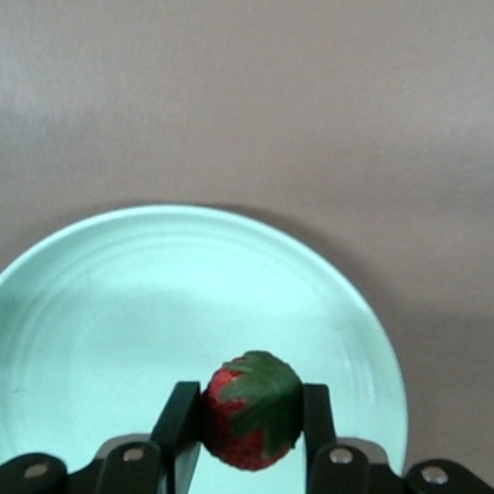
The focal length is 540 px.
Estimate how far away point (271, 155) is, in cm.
23.5
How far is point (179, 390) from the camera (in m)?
0.153
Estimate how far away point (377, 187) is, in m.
0.237
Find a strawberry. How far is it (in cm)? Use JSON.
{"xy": [252, 408], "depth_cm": 14.3}
